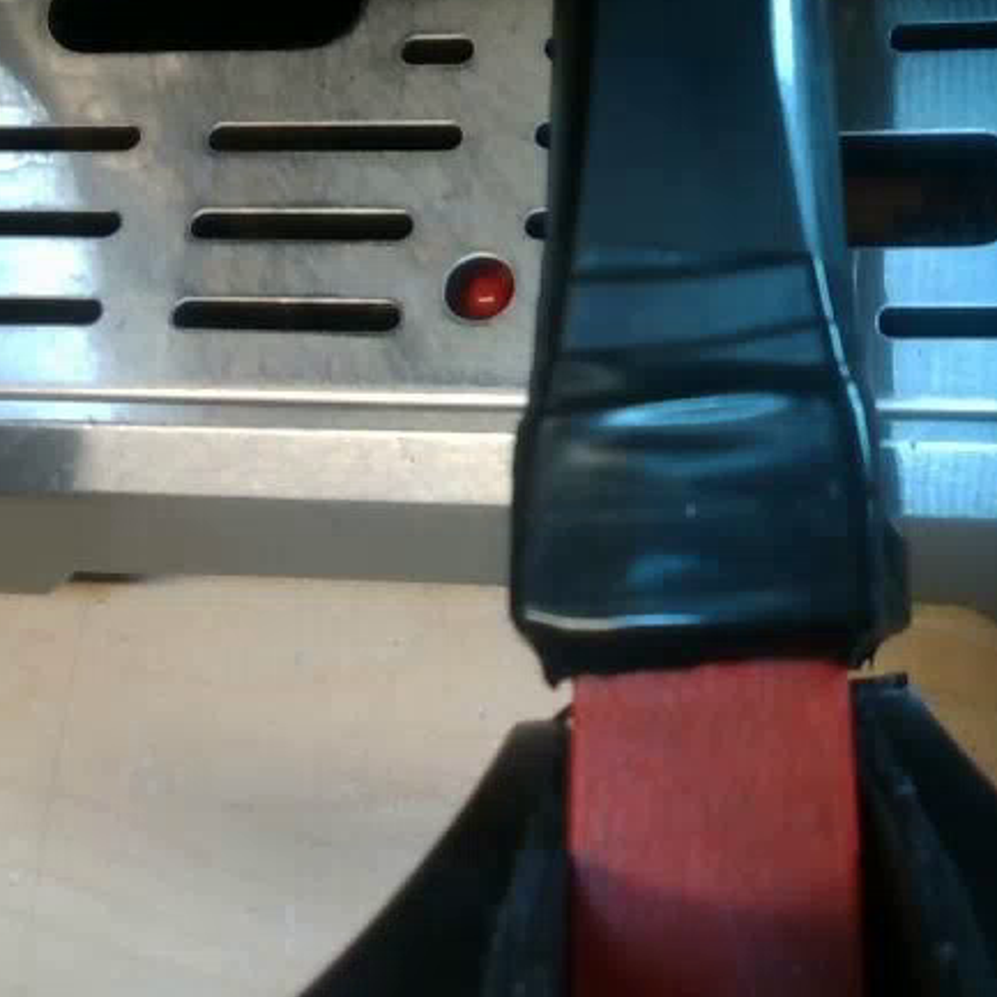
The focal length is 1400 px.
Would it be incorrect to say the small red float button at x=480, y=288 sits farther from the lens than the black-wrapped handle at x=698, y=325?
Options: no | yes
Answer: no
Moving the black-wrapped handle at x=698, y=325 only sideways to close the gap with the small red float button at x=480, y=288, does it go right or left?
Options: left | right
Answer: left
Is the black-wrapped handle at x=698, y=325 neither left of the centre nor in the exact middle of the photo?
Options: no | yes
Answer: yes
